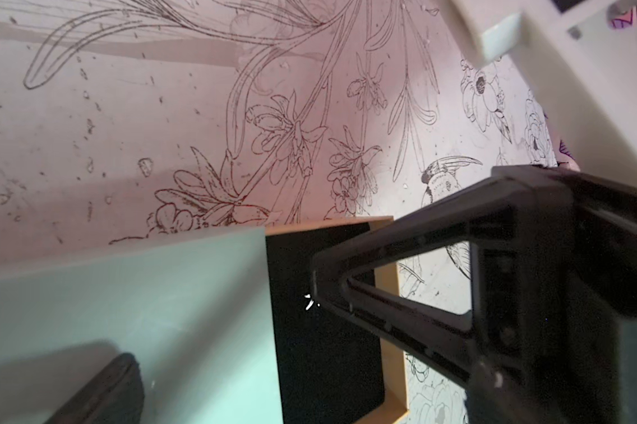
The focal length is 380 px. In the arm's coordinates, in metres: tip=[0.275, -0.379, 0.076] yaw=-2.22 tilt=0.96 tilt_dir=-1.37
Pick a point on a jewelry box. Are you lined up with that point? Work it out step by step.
Jewelry box: pixel (76, 311)
Spot straight below the gripper: (236, 353)
Offset right in the picture ≈ -0.045 m
Offset up in the picture ≈ 0.017 m
Picture right, in the arm's axes = (cos(yaw), sin(yaw)) = (cos(-2.22), sin(-2.22)) = (-0.605, -0.797)
Picture up, in the arm's axes = (-sin(yaw), cos(yaw)) = (0.797, -0.605)
Move = offset right × picture right + offset up × picture up = -0.045 × (-0.605, -0.797) + 0.017 × (0.797, -0.605) = (0.041, 0.026) m
Target = tip + move = (0.275, -0.379) + (0.041, 0.026) = (0.316, -0.353) m
Length of the move = √(0.041² + 0.026²) = 0.049 m
Lined up (within 0.02 m)? 0.049 ≥ 0.02, so no
